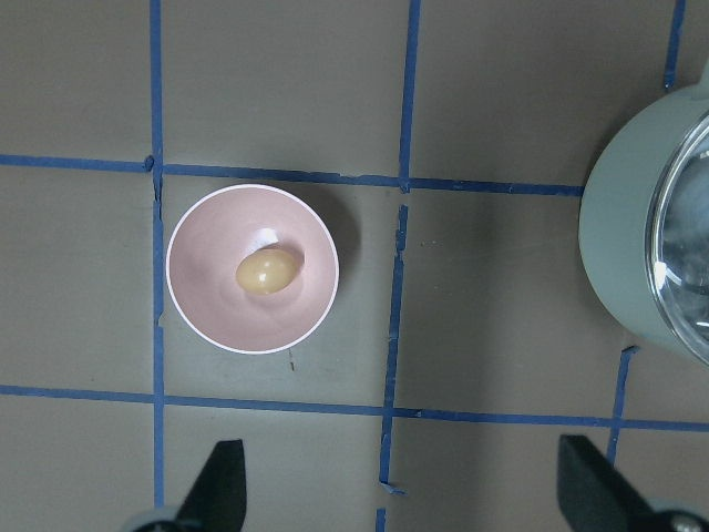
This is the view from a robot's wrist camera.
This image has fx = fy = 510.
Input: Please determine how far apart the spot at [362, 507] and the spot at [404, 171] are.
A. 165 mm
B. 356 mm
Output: B
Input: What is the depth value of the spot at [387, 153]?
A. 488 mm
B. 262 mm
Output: A
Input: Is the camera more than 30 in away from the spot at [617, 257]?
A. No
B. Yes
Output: A
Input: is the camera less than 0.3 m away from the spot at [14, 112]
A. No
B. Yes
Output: A
